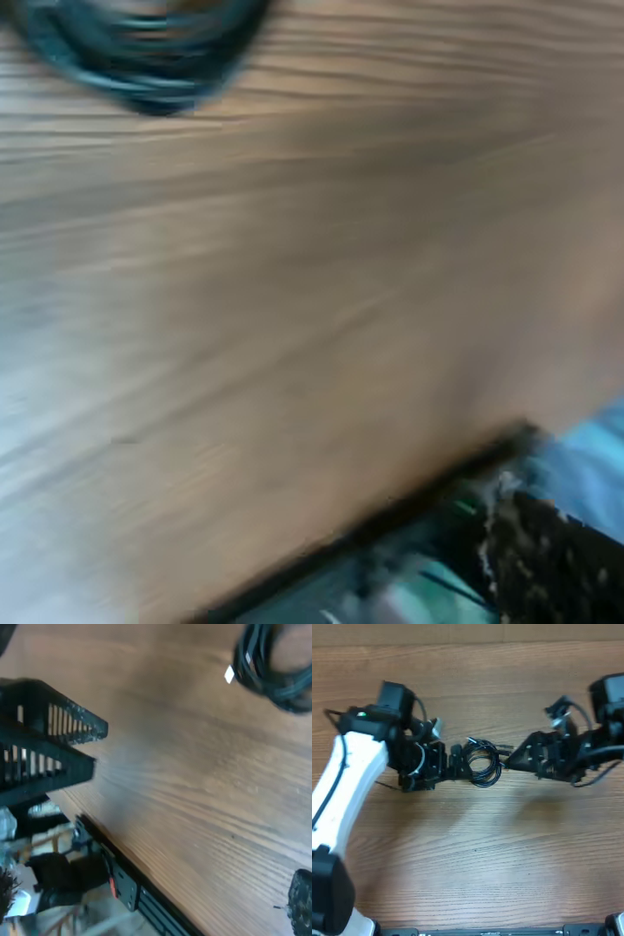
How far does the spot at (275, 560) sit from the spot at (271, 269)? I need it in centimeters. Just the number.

23.3

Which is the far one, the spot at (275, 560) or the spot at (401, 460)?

spot at (401, 460)

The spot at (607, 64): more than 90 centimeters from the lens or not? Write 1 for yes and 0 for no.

0

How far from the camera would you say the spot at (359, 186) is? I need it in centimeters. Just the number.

30.3

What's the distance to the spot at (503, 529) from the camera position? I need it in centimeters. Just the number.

9.7

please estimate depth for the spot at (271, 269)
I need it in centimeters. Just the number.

28.5

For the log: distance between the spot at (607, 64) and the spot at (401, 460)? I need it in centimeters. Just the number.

31.8

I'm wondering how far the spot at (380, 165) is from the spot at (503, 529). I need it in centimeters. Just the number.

23.9

